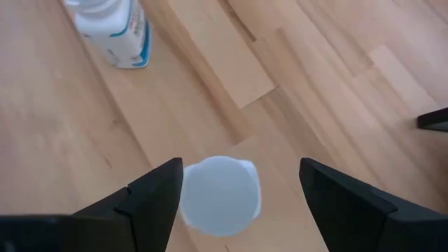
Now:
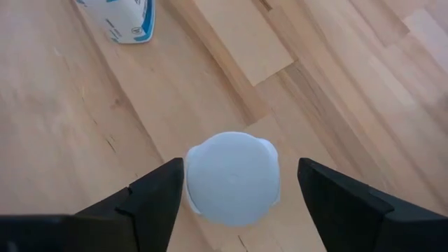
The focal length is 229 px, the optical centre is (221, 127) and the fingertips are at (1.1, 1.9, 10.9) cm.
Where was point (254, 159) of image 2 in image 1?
[237, 181]
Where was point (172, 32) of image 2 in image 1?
[167, 59]
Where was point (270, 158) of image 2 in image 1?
[251, 180]
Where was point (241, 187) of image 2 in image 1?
[226, 204]
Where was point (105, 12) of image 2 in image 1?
[108, 44]
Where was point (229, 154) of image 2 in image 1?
[216, 176]
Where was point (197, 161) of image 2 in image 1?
[190, 178]
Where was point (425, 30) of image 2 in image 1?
[386, 63]
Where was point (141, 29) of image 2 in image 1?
[139, 56]
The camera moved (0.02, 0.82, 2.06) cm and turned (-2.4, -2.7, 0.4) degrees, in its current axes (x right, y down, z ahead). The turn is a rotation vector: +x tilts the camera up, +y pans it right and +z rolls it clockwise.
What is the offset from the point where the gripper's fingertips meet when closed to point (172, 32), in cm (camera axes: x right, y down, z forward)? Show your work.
In image 1: (167, 59)
Lens distortion: small, but the parallax is too slight for a reliable depth
Depth by eye ≈ 20.0 cm
Right of the camera = (x - centre x) × depth / focal length = (172 - 221) × 20.0 / 229 = -4.3 cm
Down from the camera = (y - centre y) × depth / focal length = (32 - 127) × 20.0 / 229 = -8.3 cm
From the fingertips = (right, down, depth) - fingertips = (-4.3, -8.3, 20.0) - (1.1, 1.9, 10.9) = (-5.4, -10.2, 9.1) cm
Would the fingertips close on that exact spot? no
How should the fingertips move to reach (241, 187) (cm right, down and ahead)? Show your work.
In image 1: (226, 204)
Lens distortion: small
With the camera's turn undone = (226, 204) rotated by (2.4, 2.7, -0.4) degrees = (237, 194)
Disparity in y = 194 - 187 = 7 px, too small to triangulate
Depth by eye ≈ 9.5 cm
Right of the camera = (x - centre x) × depth / focal length = (241 - 221) × 9.5 / 229 = 0.8 cm
Down from the camera = (y - centre y) × depth / focal length = (187 - 127) × 9.5 / 229 = 2.5 cm
From the fingertips = (right, down, depth) - fingertips = (0.8, 2.5, 9.5) - (1.1, 1.9, 10.9) = (-0.3, 0.6, -1.4) cm
Would the fingertips close on that exact spot? yes
